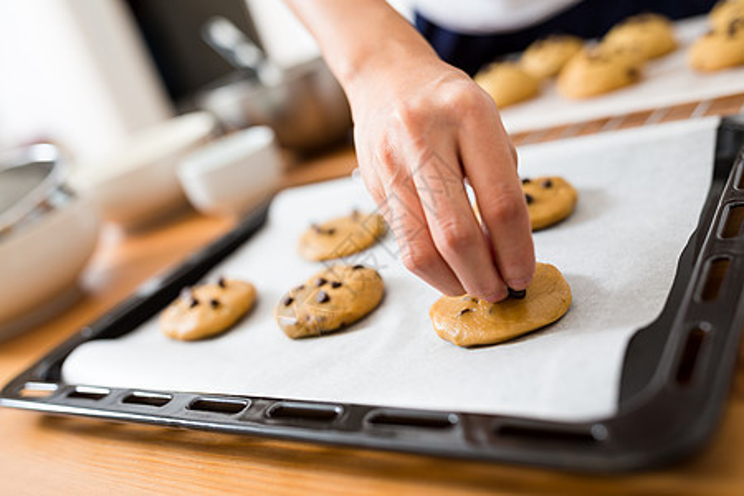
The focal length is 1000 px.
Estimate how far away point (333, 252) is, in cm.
76.7
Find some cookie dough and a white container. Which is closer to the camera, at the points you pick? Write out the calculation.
Cookie dough: pixel (503, 313), depth: about 60.9 cm
White container: pixel (144, 171), depth: about 100.3 cm
Depths: 60.9 < 100.3
Answer: cookie dough
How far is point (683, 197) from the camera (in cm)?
66.9
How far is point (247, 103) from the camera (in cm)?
105.3
